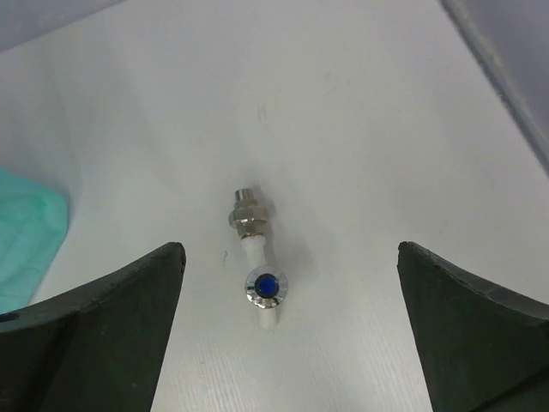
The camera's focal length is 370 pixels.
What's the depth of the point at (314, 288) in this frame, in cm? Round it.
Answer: About 40 centimetres
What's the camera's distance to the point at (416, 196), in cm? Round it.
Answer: About 40 centimetres
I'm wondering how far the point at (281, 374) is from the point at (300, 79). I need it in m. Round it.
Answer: About 0.34 metres
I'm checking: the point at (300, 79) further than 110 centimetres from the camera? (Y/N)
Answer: N
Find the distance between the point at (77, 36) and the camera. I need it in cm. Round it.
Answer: About 52 centimetres
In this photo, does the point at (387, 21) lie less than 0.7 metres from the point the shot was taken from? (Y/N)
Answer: Y
